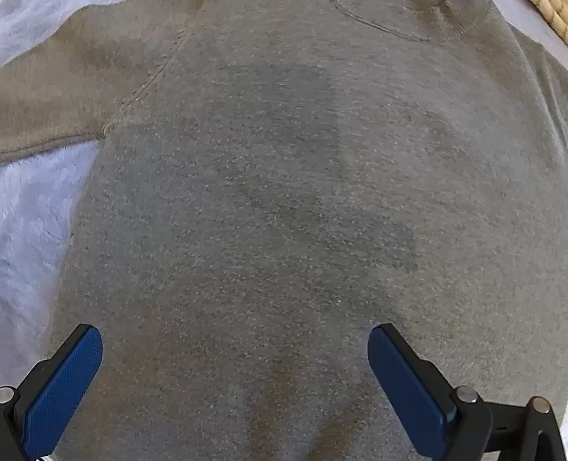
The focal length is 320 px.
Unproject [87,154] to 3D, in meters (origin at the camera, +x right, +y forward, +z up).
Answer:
(-0.143, 0.197, 0.058)

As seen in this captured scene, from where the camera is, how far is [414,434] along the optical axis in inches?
2.87

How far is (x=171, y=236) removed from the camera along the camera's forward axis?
0.17m

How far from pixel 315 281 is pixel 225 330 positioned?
5.4 cm

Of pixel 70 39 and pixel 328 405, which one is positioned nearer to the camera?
pixel 328 405

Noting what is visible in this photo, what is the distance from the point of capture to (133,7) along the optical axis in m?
0.21

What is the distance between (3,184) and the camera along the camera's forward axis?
0.20m

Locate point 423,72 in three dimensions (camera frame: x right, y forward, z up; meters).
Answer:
(0.106, 0.194, 0.114)

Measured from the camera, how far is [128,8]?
0.683 ft

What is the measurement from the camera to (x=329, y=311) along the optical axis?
161mm

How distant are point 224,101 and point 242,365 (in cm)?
15.7

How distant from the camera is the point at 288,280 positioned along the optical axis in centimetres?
16.3

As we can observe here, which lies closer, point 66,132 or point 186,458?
point 186,458

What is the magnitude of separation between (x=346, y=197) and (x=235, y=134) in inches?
2.97

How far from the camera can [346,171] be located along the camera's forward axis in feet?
0.58

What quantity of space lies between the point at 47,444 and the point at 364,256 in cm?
16.2

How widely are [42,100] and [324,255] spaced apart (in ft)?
0.87

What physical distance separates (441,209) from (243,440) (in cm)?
17.3

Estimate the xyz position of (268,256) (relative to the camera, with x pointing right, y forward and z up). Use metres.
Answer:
(-0.008, 0.165, -0.014)

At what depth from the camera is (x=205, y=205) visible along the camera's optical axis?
0.568 ft
